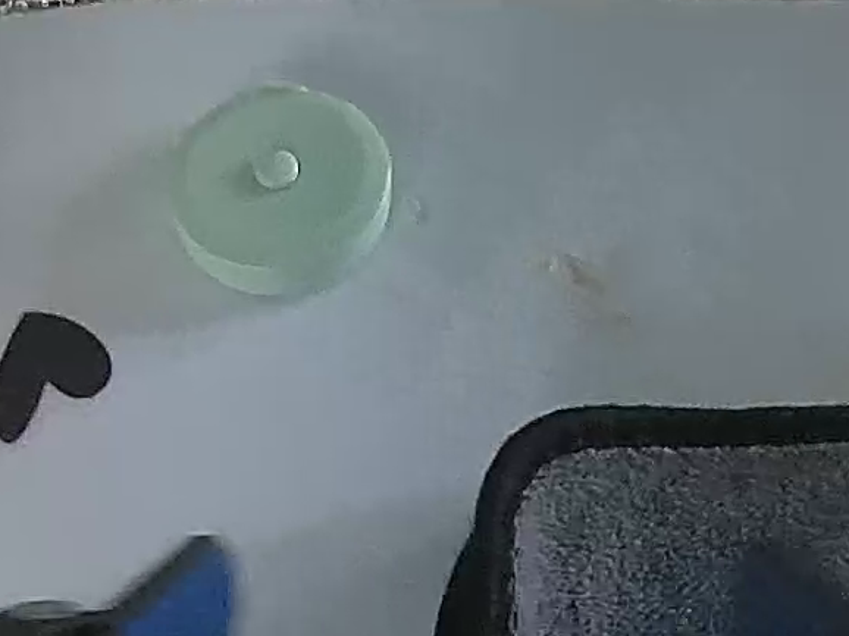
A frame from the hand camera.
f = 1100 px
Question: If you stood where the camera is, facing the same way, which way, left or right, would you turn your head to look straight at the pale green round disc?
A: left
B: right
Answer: A

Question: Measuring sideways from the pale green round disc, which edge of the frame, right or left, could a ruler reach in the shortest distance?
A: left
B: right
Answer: A

